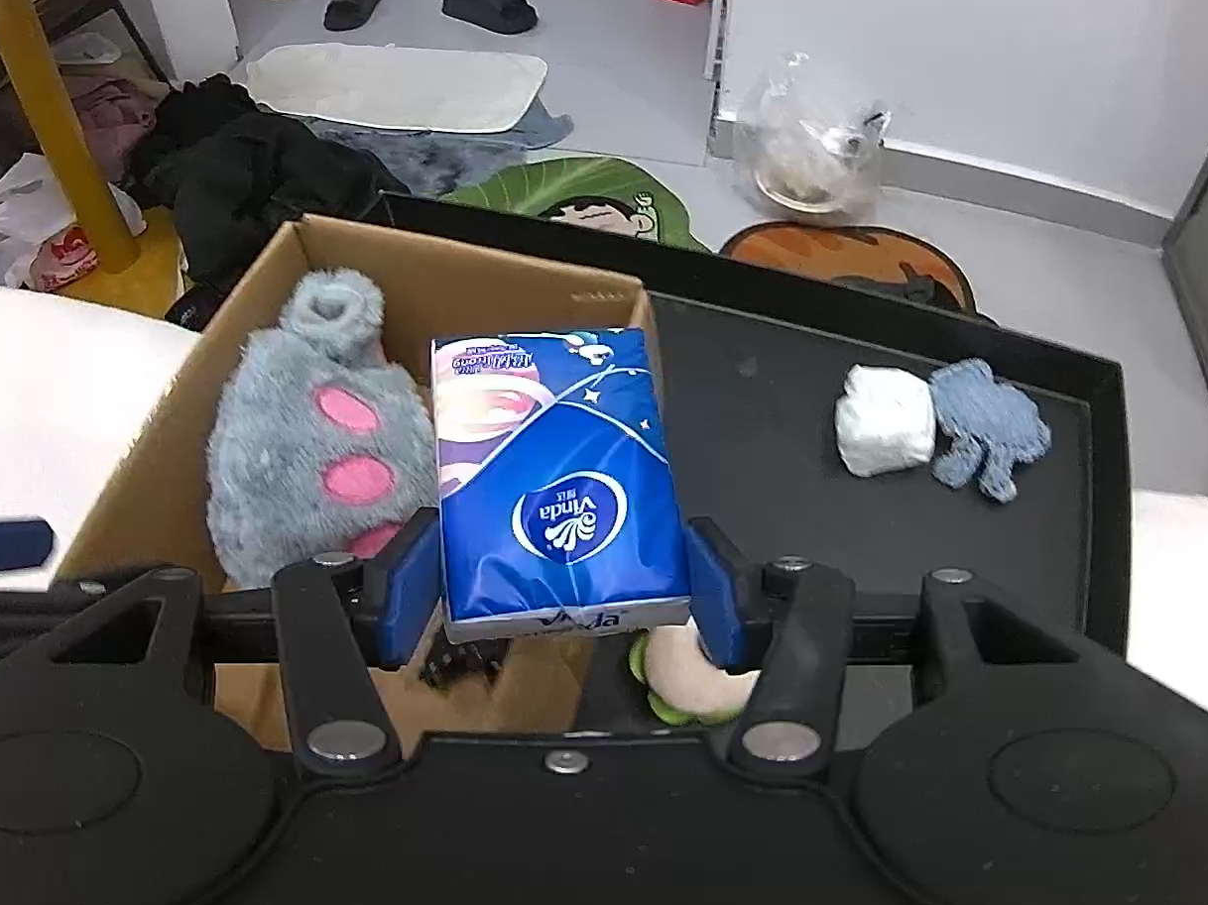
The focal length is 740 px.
Which direction, right or left in the image, do you nudge the blue cloth toy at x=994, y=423 to move it nearer the blue tissue pack?
Left
On which side should I place a label so it stays clear of the blue cloth toy, right or left?
Left
